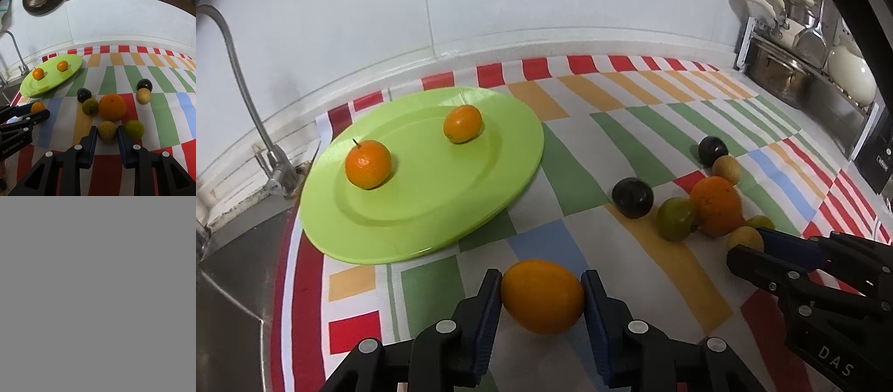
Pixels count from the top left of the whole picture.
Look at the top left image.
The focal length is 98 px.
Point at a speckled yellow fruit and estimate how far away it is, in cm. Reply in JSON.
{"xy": [107, 131], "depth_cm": 11.1}
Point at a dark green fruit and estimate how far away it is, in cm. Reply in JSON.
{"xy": [90, 107], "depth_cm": 14.3}
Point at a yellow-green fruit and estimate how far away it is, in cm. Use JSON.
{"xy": [134, 129], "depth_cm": 11.5}
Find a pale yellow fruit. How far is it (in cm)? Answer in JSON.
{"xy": [143, 95], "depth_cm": 15.2}
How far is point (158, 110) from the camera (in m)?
0.154
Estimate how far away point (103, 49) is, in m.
0.341
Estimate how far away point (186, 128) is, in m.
0.122
